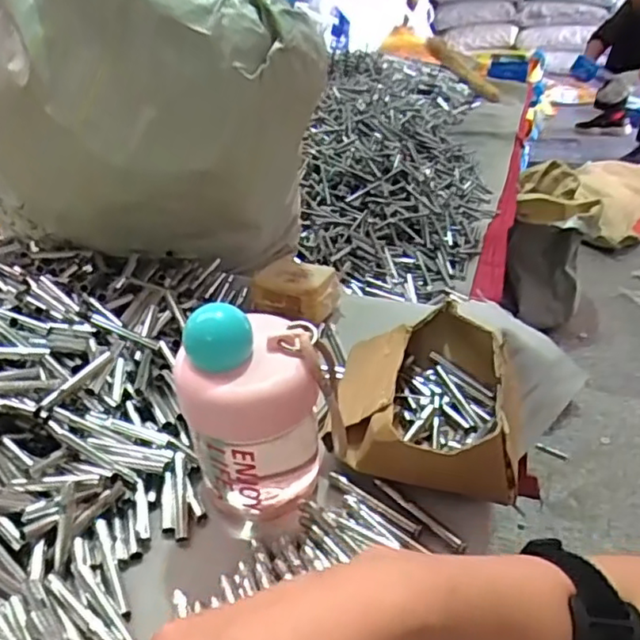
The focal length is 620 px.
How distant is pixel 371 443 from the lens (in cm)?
42.2

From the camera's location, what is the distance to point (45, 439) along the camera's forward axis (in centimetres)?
47.6

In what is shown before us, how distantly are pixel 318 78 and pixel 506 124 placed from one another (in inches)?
62.24

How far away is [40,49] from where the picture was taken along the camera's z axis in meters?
0.54

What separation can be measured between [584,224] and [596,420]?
1.704 ft

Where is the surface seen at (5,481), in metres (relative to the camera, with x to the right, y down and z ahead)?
(-0.219, 0.112, 0.429)

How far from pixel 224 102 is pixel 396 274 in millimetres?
594

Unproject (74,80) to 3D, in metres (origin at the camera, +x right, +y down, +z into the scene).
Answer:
(-0.215, -0.210, 0.540)

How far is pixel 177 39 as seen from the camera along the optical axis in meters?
0.49

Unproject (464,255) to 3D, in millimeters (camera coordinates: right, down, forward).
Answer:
(275, -123, 1169)

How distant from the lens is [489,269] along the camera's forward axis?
1.18 m

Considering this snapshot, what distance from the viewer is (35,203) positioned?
65.8cm

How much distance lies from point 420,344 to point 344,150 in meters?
0.70

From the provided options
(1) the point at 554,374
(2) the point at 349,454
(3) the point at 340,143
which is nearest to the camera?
(2) the point at 349,454

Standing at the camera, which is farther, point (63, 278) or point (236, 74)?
point (63, 278)

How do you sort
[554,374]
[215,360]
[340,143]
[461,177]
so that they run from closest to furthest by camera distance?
1. [215,360]
2. [554,374]
3. [340,143]
4. [461,177]

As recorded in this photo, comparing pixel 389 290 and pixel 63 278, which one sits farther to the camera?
pixel 389 290

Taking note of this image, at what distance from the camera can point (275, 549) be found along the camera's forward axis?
409 millimetres

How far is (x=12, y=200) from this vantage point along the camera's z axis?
68.1cm

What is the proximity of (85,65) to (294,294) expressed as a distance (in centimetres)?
27.6

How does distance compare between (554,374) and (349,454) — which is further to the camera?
(554,374)

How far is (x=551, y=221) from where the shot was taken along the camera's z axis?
161.8 cm

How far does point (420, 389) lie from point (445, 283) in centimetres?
60.4
